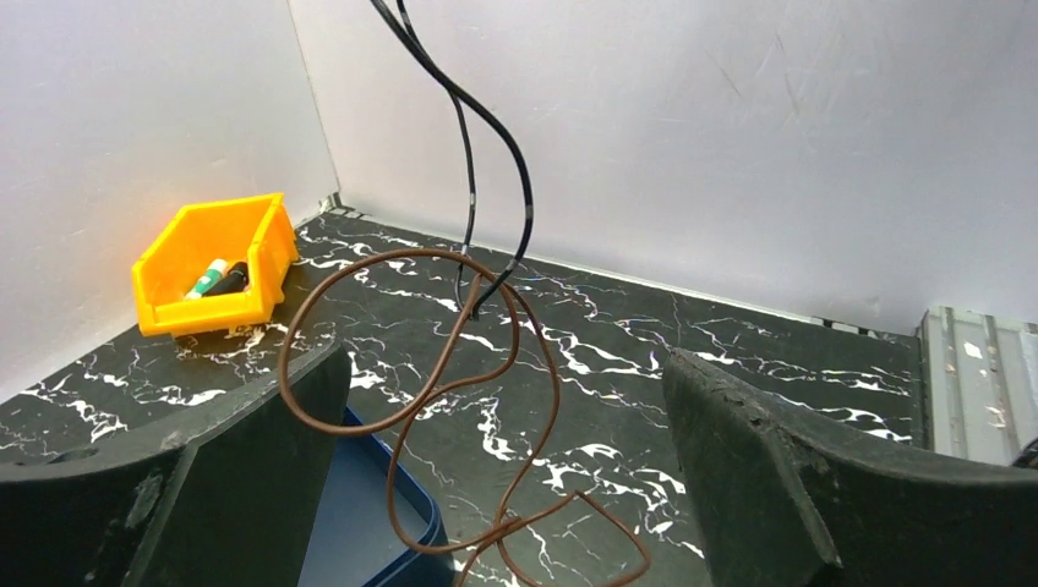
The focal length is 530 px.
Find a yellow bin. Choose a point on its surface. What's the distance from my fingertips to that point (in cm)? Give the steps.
Where the fingertips would meet: at (500, 361), depth ≈ 14.9 cm
Yellow bin: at (235, 231), depth ≈ 63.1 cm
Forward = object depth - fingertip depth = 63.1 - 14.9 = 48.2 cm
Right of the fingertips ≈ -32.6 cm
Down from the fingertips ≈ -9.8 cm
Distance = √(forward² + right² + down²) = √(48.2² + (-32.6)² + (-9.8)²) = 59.0 cm
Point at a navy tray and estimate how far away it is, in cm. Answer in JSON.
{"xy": [358, 557], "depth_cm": 33.2}
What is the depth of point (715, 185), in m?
0.502
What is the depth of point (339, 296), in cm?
58.0
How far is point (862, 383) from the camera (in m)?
0.418
